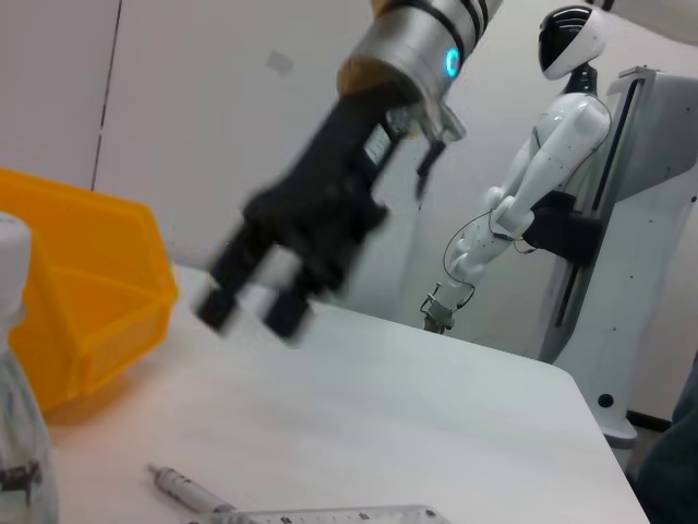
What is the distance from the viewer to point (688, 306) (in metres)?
2.63

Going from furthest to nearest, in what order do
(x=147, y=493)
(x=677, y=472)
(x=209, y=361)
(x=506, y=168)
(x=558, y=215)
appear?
1. (x=506, y=168)
2. (x=558, y=215)
3. (x=677, y=472)
4. (x=209, y=361)
5. (x=147, y=493)

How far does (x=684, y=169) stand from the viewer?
5.976 feet

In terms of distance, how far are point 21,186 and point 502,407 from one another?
0.43 meters

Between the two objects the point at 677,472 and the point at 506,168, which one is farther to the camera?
the point at 506,168

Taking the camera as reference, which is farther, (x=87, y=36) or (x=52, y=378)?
(x=87, y=36)

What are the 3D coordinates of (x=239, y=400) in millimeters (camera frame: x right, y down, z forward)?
(-75, 99, 487)

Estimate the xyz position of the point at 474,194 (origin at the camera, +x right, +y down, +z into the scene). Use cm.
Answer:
(50.3, -26.5, 251.9)

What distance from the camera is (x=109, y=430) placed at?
40.7 cm

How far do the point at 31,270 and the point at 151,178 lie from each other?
47.2cm

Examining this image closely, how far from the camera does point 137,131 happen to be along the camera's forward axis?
0.80m

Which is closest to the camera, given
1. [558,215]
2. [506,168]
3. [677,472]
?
[677,472]

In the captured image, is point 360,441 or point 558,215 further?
point 558,215

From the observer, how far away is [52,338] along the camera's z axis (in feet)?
1.20

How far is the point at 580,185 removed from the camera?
1939 mm

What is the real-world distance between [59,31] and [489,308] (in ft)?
6.92

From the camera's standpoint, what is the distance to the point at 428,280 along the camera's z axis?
8.438 ft

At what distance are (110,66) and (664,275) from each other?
1627 millimetres

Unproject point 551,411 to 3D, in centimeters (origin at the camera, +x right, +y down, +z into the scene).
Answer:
(19.2, 13.4, 61.4)

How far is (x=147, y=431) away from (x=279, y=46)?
0.51 m

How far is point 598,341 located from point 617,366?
93 millimetres

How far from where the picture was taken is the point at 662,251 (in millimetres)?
1860

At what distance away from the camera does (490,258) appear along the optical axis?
1912mm
